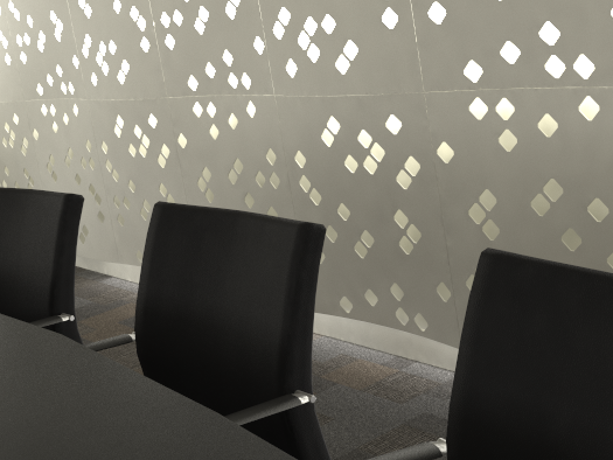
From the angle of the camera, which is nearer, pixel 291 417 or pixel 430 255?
pixel 291 417

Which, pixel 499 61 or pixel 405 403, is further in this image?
pixel 405 403

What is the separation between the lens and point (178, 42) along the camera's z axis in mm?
3260

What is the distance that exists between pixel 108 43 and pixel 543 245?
1.90 m

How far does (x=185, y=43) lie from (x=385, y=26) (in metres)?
0.94

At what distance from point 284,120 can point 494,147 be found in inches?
29.7

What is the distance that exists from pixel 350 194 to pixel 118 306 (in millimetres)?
1378

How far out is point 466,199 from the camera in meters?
2.46

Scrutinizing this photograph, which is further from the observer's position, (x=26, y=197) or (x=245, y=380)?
(x=26, y=197)

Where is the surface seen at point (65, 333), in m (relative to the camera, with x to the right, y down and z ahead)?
(-0.45, 0.19, 1.92)

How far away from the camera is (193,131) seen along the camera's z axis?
11.0ft

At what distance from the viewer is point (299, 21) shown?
274 centimetres

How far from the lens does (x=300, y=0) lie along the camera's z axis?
2714 millimetres

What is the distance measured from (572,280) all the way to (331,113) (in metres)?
1.73

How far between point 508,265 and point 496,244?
4.36 feet

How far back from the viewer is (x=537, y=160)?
227cm

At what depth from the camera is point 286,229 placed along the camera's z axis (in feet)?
4.69

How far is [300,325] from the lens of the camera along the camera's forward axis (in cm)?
139

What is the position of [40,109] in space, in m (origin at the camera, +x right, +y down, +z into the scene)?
(-1.11, -0.50, 4.24)

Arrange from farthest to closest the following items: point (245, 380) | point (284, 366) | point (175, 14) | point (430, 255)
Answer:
point (175, 14)
point (430, 255)
point (245, 380)
point (284, 366)

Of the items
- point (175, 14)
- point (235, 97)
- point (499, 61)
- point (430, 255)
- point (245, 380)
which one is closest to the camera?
point (245, 380)

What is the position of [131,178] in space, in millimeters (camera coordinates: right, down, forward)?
(-639, -189, 3742)

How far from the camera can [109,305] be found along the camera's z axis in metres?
3.86
